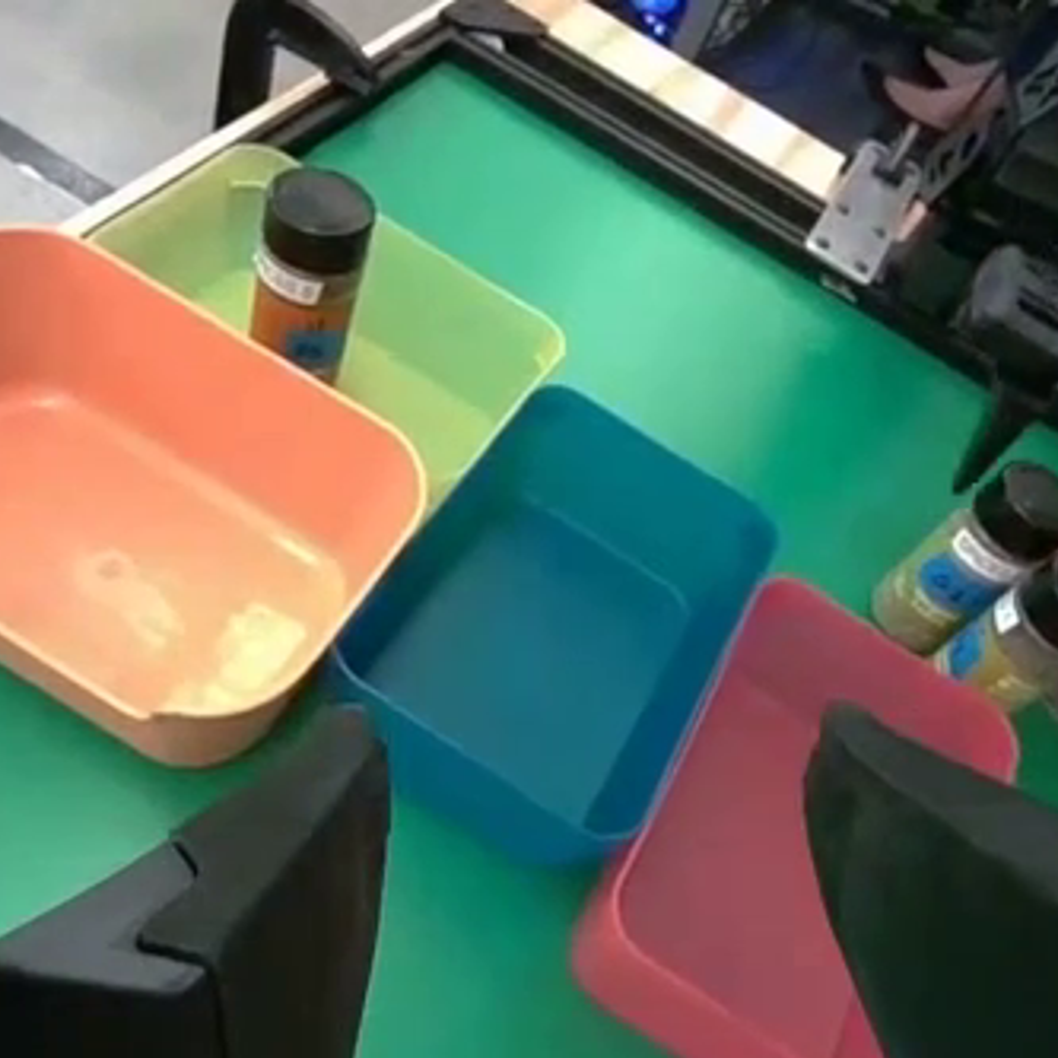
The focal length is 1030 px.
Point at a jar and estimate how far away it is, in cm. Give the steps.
Pixel: (1008, 529)
Edges: (944, 520), (1003, 591)
Apparent size = √((1003 − 944)² + (591 − 520)²) = 92 px
Real size ≈ 4.2 cm
Depth = focal length × real size ÷ apparent size = 1030 × 4.2 ÷ 92 = 47.0 cm
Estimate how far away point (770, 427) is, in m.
0.60
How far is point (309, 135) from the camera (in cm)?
59.7
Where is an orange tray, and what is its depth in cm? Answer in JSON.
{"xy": [68, 465], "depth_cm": 43.6}
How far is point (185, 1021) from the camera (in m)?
0.05
